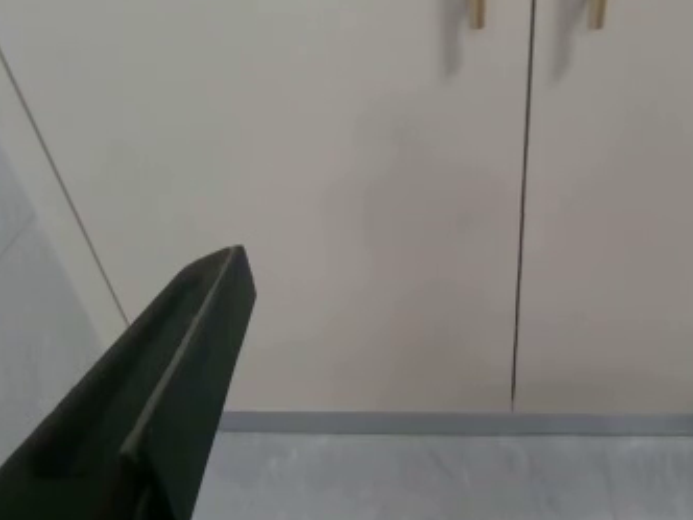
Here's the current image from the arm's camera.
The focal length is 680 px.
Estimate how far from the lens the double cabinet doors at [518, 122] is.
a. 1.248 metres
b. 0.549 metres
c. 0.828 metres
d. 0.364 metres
b
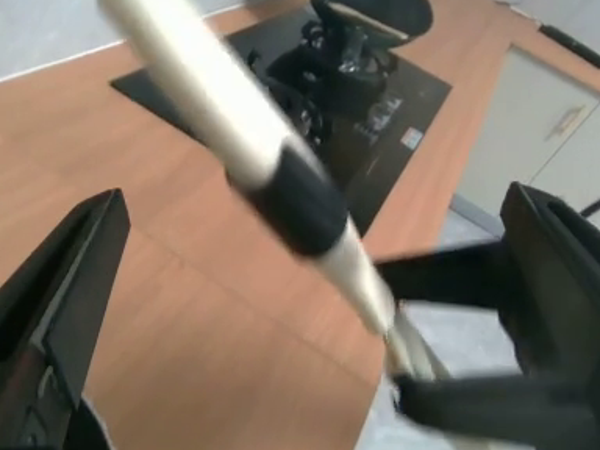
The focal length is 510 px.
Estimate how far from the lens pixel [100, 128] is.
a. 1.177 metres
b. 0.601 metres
b
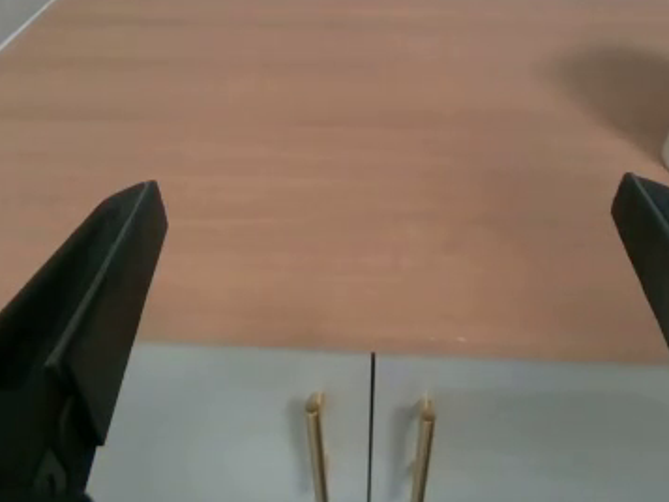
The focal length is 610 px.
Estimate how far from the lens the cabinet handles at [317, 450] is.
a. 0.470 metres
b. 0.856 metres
a
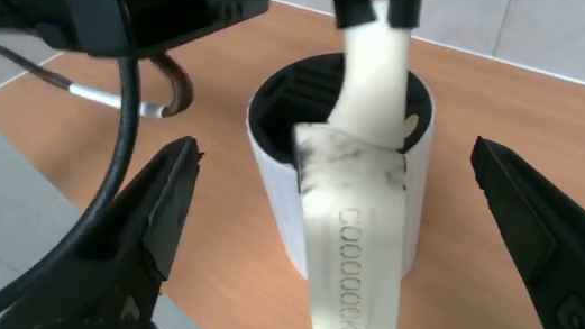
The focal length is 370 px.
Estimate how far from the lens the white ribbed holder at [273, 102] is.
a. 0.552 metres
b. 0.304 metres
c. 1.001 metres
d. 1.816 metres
b
